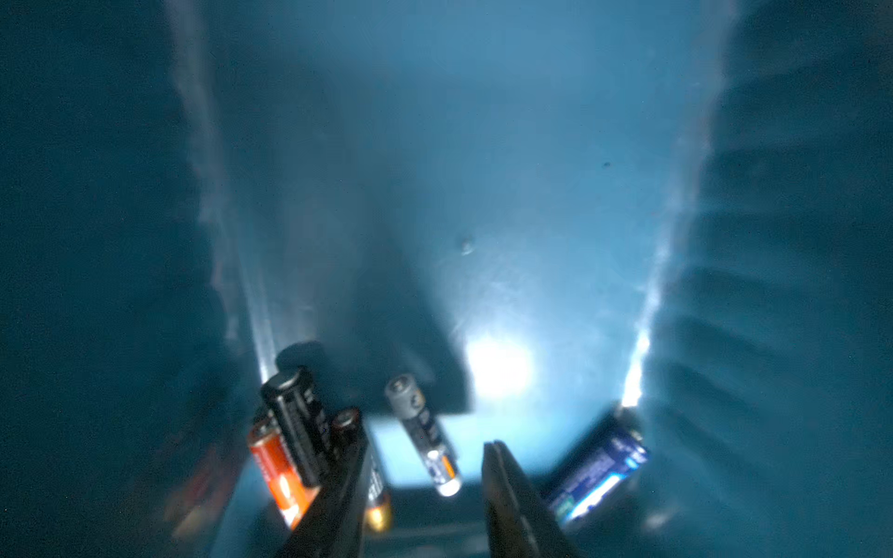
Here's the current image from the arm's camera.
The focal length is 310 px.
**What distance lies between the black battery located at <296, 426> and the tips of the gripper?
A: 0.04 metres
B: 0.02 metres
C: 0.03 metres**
A: 0.04 metres

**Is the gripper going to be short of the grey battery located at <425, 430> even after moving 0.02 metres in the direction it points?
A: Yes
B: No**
B: No

